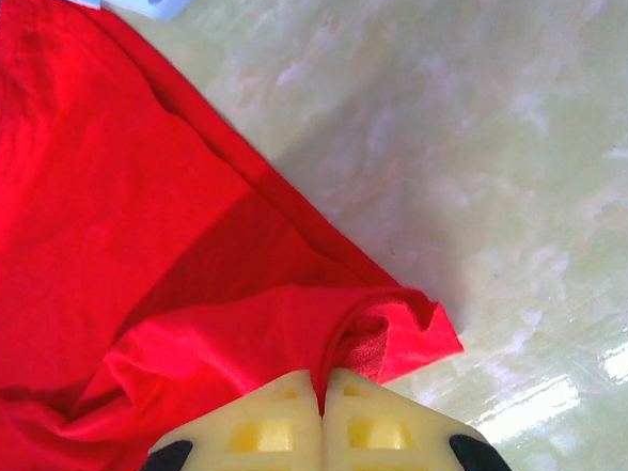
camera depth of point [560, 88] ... 15.9 centimetres.
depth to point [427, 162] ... 18.2 centimetres.
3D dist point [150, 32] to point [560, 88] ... 20.8 centimetres.
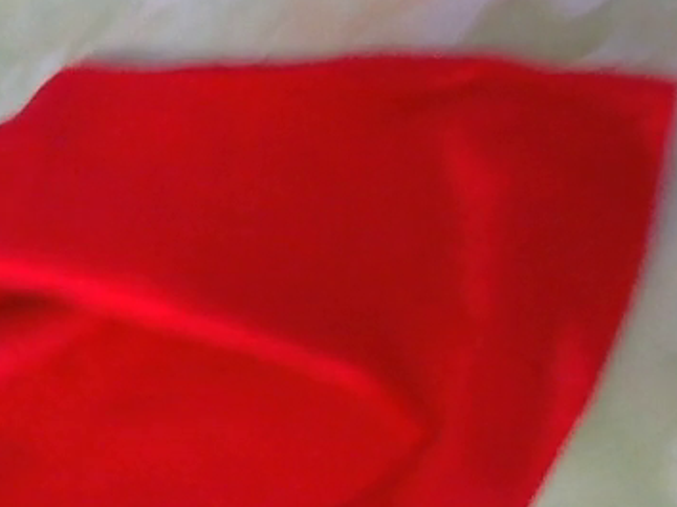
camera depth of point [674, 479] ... 15.7 centimetres.
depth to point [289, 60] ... 20.4 centimetres.
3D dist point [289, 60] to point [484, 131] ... 6.0 centimetres.
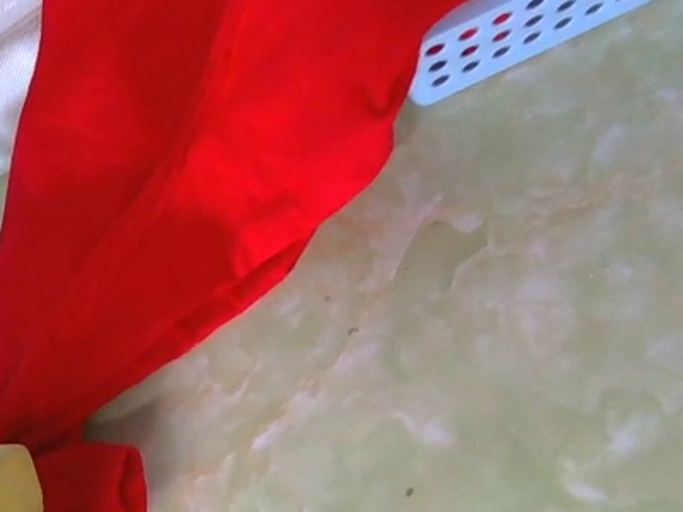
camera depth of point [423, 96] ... 30.4 centimetres.
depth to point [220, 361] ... 31.5 centimetres.
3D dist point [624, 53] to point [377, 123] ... 12.9 centimetres.
